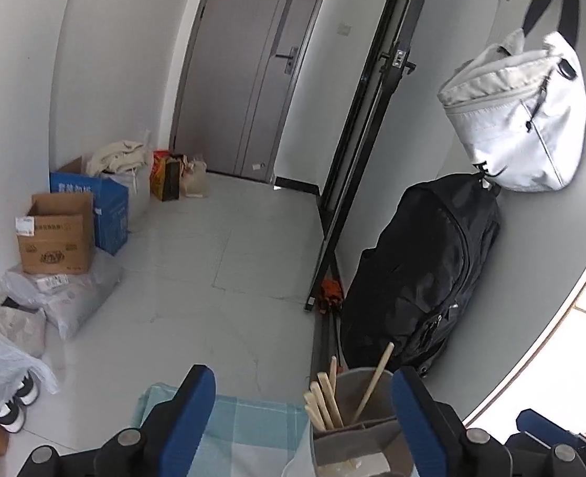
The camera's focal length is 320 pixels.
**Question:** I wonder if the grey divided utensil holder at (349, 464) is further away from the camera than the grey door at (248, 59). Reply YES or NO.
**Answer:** NO

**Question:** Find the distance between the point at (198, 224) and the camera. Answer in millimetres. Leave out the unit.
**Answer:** 1664

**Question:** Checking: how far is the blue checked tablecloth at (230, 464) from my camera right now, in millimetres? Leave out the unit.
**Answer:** 297

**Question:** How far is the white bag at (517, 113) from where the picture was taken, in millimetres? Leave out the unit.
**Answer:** 320

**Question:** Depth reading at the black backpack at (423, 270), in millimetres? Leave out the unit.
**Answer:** 496

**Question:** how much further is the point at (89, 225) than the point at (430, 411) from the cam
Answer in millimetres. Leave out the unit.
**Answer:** 856

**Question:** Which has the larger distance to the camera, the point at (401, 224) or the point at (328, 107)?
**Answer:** point at (328, 107)

